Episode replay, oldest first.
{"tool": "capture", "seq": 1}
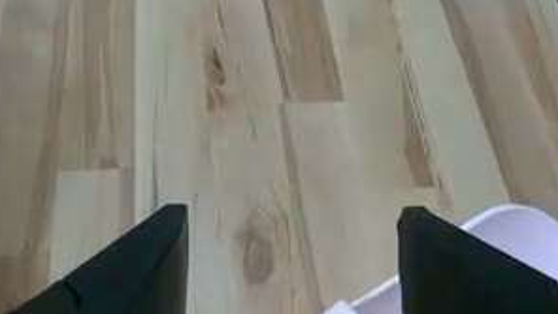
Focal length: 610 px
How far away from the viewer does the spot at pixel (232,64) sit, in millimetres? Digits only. 405
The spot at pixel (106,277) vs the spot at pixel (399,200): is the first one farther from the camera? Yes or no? No.
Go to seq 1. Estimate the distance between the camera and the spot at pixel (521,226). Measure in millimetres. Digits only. 333
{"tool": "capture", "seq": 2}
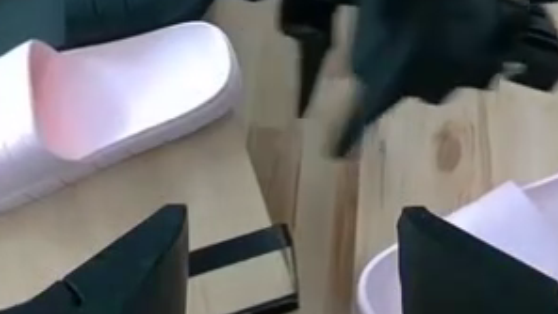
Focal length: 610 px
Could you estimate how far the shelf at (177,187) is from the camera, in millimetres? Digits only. 422
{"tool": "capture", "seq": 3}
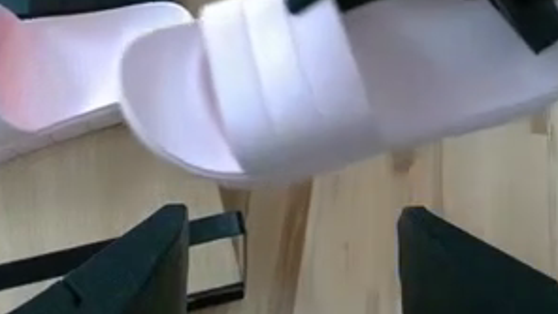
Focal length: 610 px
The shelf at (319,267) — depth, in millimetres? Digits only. 442
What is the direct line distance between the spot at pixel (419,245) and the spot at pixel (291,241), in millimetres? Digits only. 359
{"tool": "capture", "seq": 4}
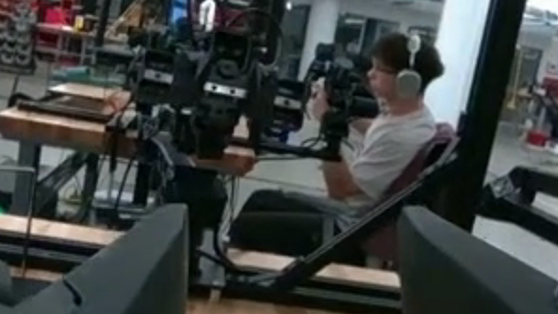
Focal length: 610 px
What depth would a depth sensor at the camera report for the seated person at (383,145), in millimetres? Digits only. 2198
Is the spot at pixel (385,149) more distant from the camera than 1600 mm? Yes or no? Yes.
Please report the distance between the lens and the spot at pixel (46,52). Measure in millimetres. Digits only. 5203
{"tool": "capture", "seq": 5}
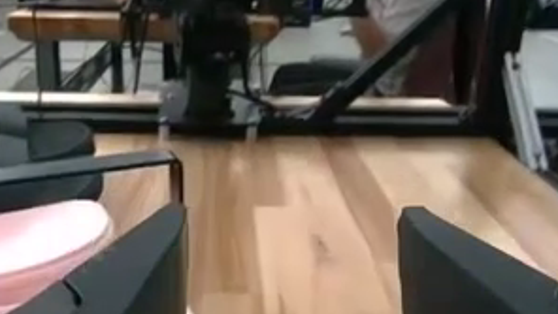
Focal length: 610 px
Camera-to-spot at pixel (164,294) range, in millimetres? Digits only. 87
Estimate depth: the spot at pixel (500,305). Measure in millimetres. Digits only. 70
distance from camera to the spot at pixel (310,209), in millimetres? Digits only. 588
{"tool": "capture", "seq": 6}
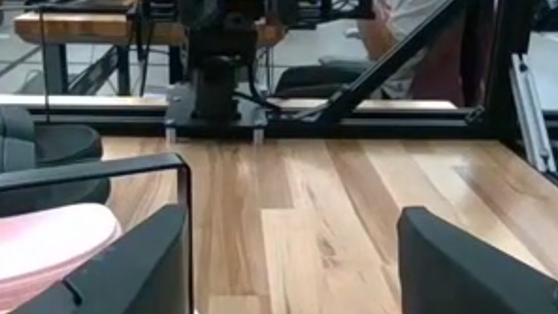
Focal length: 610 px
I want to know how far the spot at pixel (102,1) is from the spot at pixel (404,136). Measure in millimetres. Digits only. 1432
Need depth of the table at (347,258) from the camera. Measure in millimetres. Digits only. 506
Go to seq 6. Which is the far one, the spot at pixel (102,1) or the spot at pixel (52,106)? spot at pixel (102,1)
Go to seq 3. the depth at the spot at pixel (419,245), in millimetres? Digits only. 92
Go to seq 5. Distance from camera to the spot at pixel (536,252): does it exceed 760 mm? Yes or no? No.
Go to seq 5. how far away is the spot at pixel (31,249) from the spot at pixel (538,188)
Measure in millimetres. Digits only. 526
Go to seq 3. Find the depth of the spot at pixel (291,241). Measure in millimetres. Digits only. 448
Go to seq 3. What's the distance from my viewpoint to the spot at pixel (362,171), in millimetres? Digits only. 474
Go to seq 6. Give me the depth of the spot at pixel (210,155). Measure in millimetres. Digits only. 723
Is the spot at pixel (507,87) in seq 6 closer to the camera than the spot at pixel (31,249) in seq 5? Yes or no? No.
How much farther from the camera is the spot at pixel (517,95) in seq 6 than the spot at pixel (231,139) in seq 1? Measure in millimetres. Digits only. 398
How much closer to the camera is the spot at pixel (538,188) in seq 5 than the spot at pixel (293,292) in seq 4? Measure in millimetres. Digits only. 194
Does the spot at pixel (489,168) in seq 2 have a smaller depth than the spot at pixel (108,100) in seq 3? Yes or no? No.
